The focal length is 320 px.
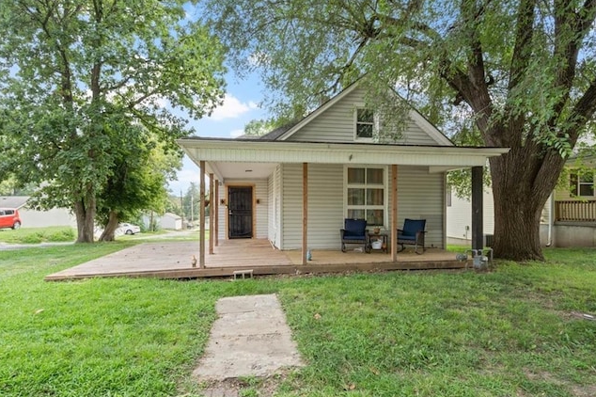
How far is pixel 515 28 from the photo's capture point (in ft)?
17.7

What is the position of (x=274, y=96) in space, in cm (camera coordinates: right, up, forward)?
(-82, 349, 1086)

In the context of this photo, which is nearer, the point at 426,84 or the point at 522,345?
the point at 522,345

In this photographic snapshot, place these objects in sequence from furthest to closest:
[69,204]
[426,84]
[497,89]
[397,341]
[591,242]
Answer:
[69,204] > [591,242] > [497,89] > [426,84] > [397,341]

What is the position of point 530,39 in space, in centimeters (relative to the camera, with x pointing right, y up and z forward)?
(394, 268, 536)

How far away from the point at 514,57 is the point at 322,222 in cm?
562

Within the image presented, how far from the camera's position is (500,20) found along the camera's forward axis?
504 cm

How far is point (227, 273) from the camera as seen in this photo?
621 centimetres

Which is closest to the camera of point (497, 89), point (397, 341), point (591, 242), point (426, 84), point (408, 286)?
point (397, 341)

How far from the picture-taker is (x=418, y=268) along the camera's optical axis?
698cm

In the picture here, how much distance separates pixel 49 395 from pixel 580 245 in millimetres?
15406

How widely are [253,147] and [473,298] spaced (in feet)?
14.8

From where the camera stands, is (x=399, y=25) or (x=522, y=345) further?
(x=399, y=25)

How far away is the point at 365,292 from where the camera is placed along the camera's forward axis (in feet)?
16.5

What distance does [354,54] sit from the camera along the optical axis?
31.0 feet

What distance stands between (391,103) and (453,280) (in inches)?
172

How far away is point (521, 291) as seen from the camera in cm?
531

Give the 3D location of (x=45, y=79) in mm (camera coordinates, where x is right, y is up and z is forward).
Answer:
(-9831, 4631, 12345)

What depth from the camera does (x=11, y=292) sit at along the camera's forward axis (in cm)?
508

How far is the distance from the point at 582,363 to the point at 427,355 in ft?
4.55

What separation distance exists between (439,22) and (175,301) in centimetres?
666

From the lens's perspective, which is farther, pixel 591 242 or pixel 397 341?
pixel 591 242

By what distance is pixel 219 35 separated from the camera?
8.24 m
